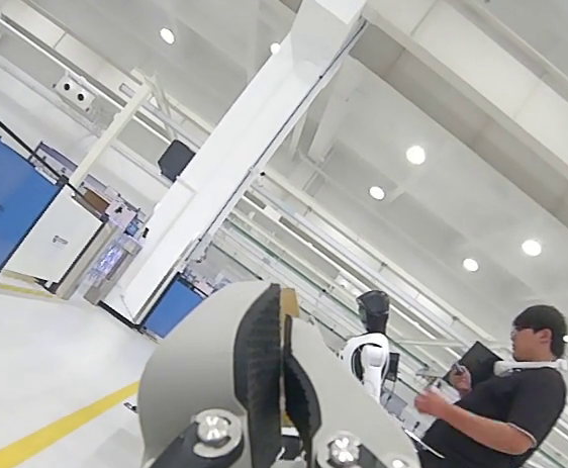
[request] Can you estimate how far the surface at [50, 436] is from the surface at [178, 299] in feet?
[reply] 12.5 feet
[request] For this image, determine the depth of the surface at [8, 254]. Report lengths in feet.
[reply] 14.1 feet
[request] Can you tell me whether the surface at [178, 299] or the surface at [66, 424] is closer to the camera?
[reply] the surface at [66, 424]
